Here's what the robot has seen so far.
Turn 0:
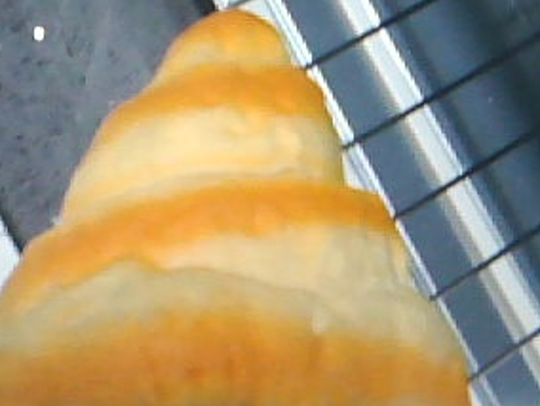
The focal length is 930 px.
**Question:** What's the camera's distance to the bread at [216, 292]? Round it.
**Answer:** 11 cm

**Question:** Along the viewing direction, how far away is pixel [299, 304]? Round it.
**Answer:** 12 cm

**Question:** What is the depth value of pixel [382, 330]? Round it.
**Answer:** 12 cm

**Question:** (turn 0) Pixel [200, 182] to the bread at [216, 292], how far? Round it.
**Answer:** 2 cm

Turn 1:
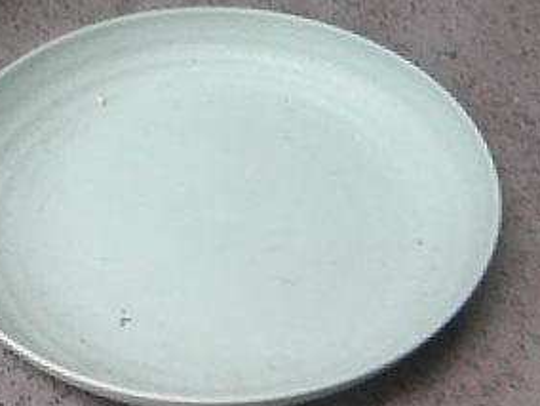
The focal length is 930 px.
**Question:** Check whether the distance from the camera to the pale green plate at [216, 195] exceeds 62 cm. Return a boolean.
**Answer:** false

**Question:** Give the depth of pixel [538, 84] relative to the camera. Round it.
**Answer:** 42 cm

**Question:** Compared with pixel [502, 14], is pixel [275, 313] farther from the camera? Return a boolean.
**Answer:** false

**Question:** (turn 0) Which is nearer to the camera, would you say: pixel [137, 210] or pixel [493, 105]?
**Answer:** pixel [137, 210]

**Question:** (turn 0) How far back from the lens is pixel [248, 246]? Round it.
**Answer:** 12 cm

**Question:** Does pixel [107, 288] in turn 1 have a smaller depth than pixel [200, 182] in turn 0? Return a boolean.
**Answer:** false

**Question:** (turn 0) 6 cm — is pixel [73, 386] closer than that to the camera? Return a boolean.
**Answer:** false

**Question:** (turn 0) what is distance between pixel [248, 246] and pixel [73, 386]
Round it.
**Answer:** 3 cm

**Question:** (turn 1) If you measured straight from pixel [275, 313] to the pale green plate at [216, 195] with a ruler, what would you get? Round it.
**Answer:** 6 cm

